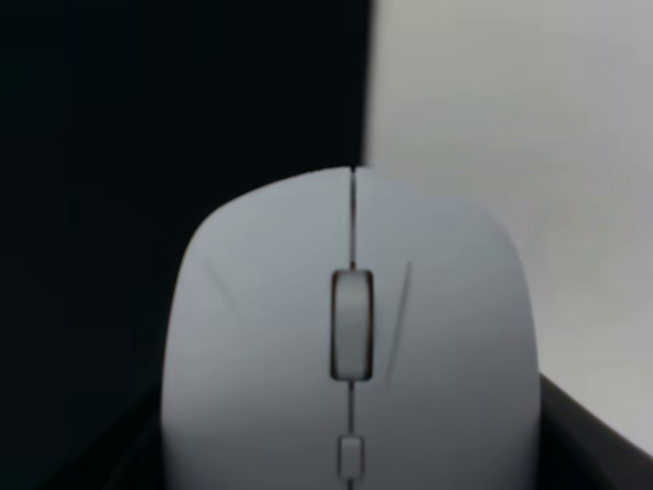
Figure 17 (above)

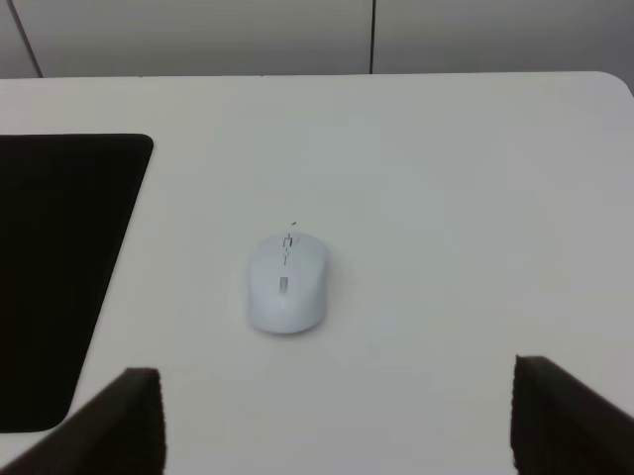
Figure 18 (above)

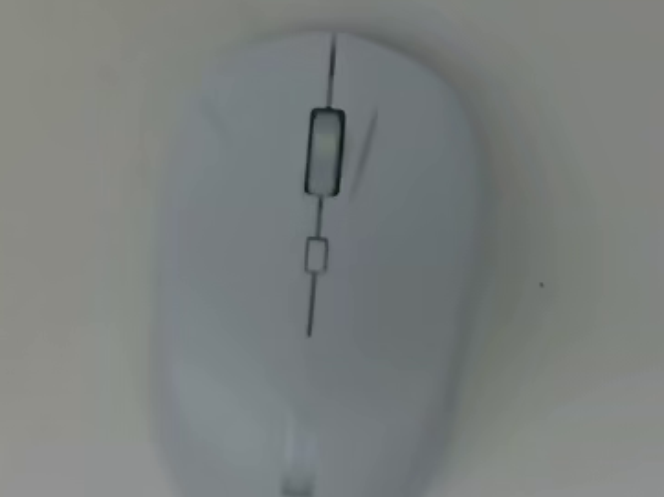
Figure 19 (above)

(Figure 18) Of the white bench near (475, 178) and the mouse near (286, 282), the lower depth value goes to the mouse.
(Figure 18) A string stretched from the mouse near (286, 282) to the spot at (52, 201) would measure 240 millimetres.
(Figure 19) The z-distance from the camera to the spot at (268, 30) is 223 millimetres.
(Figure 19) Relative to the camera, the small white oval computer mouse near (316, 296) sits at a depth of 224 millimetres.
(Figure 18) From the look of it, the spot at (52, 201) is 529 millimetres from the camera.
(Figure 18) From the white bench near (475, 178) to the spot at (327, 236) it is 148 millimetres.
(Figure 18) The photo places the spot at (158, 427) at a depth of 116 millimetres.
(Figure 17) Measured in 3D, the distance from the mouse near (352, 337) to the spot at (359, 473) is 21 millimetres.
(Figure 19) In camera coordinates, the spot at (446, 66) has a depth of 225 millimetres.
